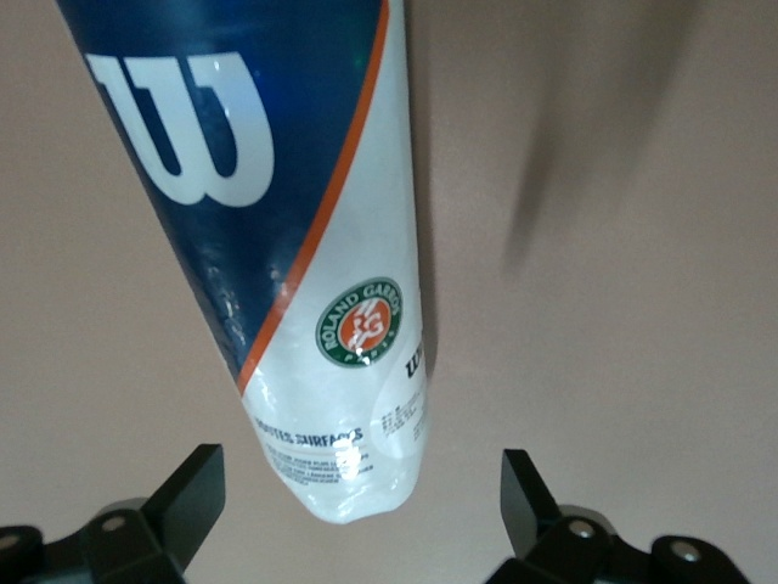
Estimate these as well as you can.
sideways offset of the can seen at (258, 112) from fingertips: 0.015 metres left
